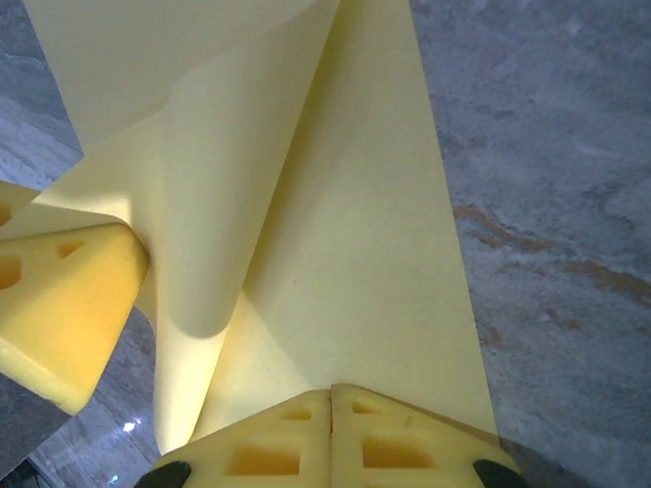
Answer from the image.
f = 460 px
Prompt: Nearer to camera: point 374,68, or point 5,373? Reply in plain English.
Response: Of point 374,68 and point 5,373, nearest the camera position is point 374,68.

Prompt: Let me know whether point 263,456 is farther from the camera than 4 inches.
Response: no

Prompt: How distant is point 503,252 from point 374,68? Reply in plain English.
Response: A straight line from point 374,68 to point 503,252 would be 1.3 inches long.

